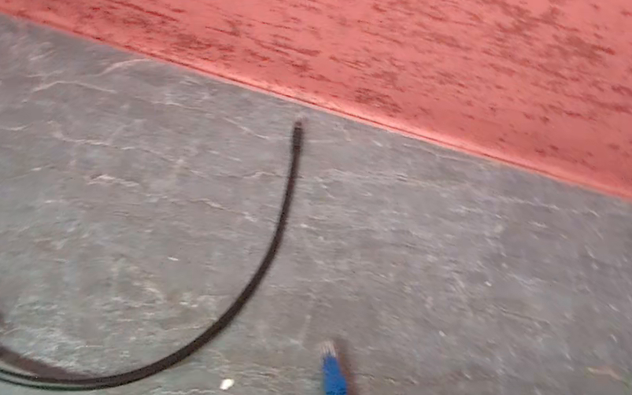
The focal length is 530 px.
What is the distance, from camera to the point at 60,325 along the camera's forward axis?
34.8 centimetres

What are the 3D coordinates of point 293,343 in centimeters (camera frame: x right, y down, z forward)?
(-1.5, 8.9, 36.3)

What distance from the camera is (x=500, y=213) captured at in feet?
1.537

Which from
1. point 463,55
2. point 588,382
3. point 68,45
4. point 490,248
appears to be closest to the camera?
point 588,382

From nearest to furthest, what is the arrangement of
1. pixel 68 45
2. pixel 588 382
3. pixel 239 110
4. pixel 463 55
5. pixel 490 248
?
pixel 588 382, pixel 490 248, pixel 463 55, pixel 239 110, pixel 68 45

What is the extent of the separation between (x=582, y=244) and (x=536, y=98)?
13.0 cm

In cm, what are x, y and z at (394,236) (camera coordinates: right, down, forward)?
(6.4, 2.8, 43.6)

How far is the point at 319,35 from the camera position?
514 mm

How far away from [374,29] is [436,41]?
0.193 feet

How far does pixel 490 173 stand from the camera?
504 mm

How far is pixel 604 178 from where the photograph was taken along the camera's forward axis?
529 mm

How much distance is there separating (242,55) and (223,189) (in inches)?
6.90

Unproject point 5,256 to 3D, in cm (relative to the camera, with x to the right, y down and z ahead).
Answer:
(-21.8, 3.7, 37.6)

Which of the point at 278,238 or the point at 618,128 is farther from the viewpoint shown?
the point at 618,128

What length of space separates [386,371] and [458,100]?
27.0 cm

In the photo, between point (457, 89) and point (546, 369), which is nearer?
point (546, 369)

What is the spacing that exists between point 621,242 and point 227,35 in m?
0.413

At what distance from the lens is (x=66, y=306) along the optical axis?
0.357 meters

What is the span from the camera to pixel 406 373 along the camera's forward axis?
1.177ft

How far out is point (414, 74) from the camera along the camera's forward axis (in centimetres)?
51.2

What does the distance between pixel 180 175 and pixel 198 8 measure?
0.187m

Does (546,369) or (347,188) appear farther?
(347,188)

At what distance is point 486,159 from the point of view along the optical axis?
518mm
